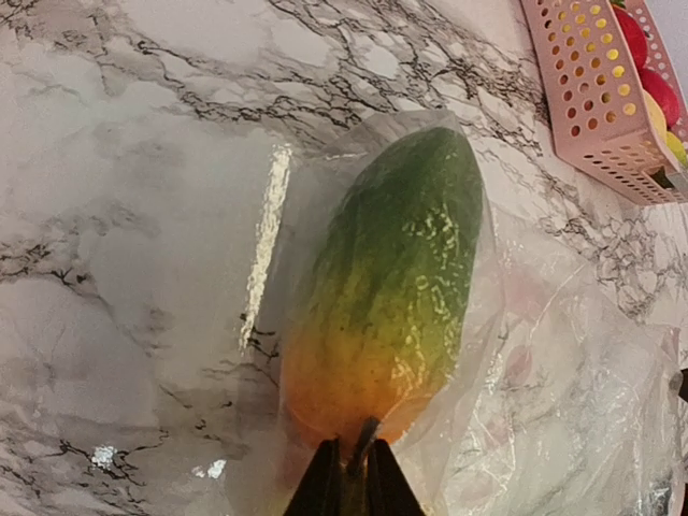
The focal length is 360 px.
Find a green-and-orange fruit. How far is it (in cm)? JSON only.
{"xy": [393, 280], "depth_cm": 9.4}
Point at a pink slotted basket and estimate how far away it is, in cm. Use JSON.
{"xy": [586, 102], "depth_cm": 20.4}
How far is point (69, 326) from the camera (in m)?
0.105
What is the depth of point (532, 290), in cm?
20.8
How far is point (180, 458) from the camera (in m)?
0.117
